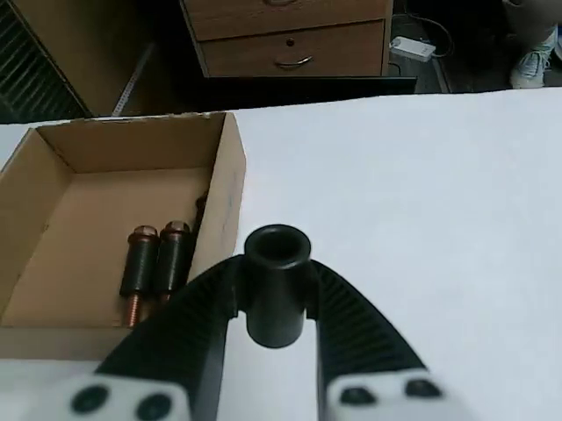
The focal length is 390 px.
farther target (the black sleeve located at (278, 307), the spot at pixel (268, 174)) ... the spot at pixel (268, 174)
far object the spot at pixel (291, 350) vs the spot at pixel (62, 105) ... the spot at pixel (62, 105)
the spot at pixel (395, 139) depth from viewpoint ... 31 cm
